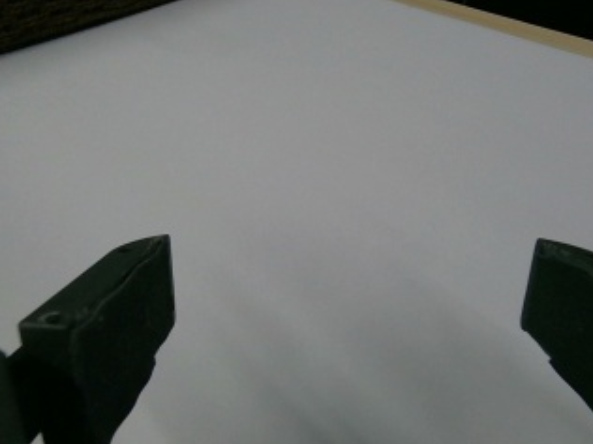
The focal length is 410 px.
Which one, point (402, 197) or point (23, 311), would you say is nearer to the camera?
point (23, 311)

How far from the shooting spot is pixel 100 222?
0.736ft

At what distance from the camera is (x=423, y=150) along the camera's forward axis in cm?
25.1

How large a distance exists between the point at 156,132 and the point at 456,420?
0.796ft

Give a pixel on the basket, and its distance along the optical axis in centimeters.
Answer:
(2,30), 35.6 centimeters

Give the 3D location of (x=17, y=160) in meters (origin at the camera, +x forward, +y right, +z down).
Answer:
(0.267, -0.180, -0.040)

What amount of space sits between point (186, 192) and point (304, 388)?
13.2 cm

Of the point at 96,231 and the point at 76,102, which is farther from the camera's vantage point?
the point at 76,102

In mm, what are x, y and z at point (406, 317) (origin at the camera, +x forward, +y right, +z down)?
(175, 48, 41)

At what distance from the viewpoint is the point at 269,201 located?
0.23 m

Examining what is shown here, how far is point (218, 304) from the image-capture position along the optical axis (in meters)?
0.18

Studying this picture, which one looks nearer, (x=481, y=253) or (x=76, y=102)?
(x=481, y=253)

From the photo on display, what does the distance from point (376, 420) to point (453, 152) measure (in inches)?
6.59

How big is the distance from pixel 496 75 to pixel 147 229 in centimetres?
27.3

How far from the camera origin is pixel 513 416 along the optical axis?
0.477 feet

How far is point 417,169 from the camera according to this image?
23.9 centimetres

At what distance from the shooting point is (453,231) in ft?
0.68

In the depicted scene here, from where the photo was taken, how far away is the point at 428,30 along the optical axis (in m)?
0.36
